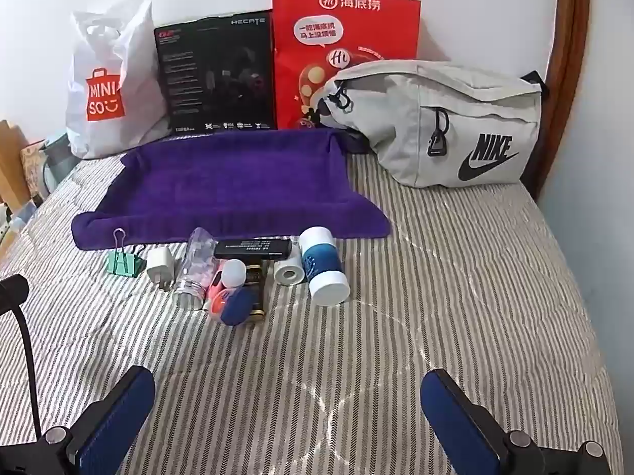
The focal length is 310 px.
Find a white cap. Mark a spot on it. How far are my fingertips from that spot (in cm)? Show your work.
Where the fingertips would meet: pixel (291, 365), depth ≈ 12.9 cm
White cap: pixel (331, 285), depth ≈ 27.0 cm
Ahead = object depth − fingertip depth = 27.0 − 12.9 = 14.1 cm
Right of the fingertips ≈ 3.6 cm
Down from the fingertips ≈ -3.1 cm
Distance = √(ahead² + right² + down²) = √(14.1² + 3.6² + (-3.1)²) = 14.9 cm
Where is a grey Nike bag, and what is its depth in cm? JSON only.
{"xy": [438, 123], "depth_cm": 33.0}
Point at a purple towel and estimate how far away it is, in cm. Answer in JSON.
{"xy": [241, 185], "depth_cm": 41.6}
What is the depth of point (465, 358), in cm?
24.9
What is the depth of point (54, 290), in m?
0.32
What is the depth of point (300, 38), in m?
0.37
